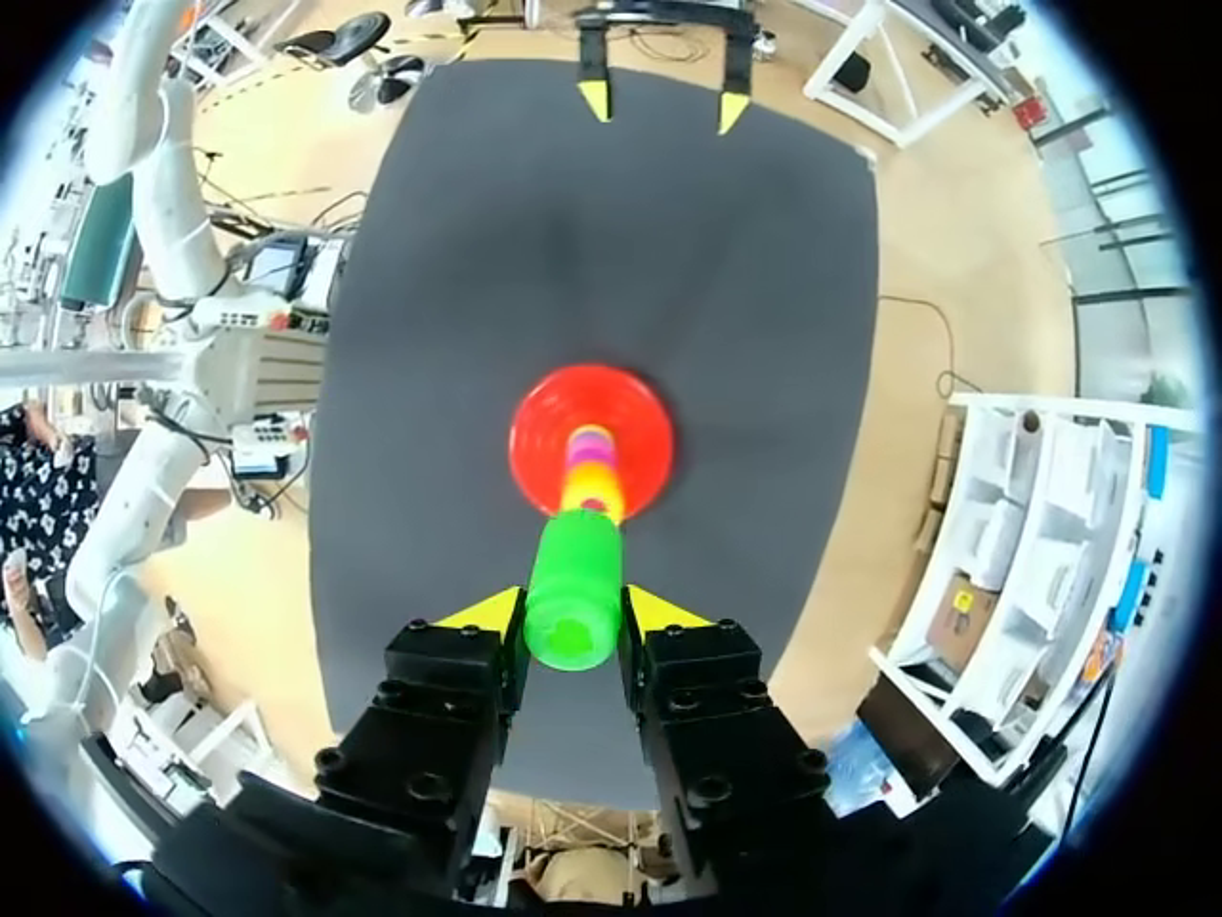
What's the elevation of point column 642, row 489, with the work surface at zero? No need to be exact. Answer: Its height is 2 cm.
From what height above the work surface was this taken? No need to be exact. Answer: The camera is at 43 cm.
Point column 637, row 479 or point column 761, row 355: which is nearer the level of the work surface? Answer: It's point column 761, row 355.
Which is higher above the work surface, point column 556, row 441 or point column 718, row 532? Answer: It's point column 556, row 441.
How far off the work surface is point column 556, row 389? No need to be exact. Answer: It's 2 cm up.
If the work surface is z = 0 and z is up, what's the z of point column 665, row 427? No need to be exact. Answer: Its height is 2 cm.
